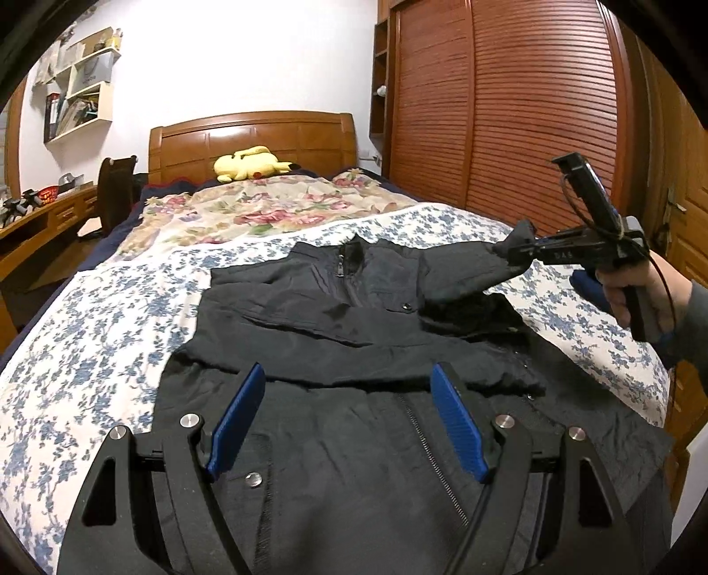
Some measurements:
Compare the wooden headboard at 252,141 with the sleeve at 460,274: which one is closer to the camera? Return JSON. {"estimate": "sleeve"}
How far back from the lens is the spot at pixel 272,415? I need it in centimeters. Return JSON. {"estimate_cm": 23.6}
the slatted wardrobe at 530,111 or the spot at pixel 301,184 nearer to camera
Return JSON. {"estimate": "slatted wardrobe at 530,111"}
Please tell me the depth of the yellow plush toy at 248,164 as seen from the camera. I need it in centimeters. Return JSON. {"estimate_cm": 135.6}
